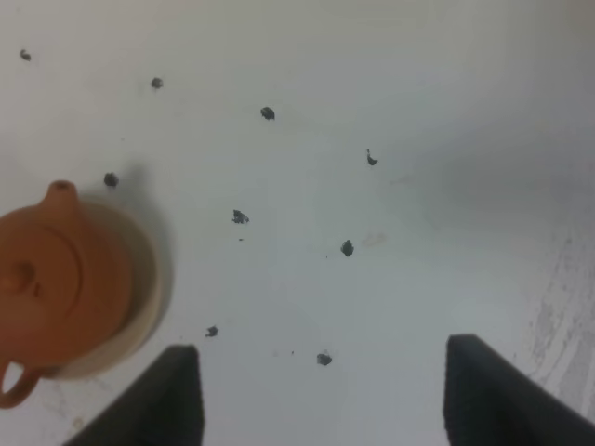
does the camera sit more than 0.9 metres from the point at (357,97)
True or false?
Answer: False
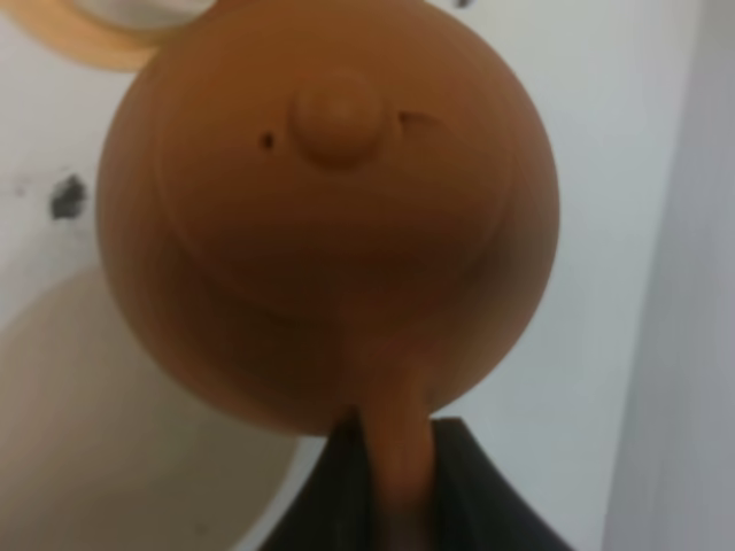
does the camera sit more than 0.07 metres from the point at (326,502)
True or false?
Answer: True
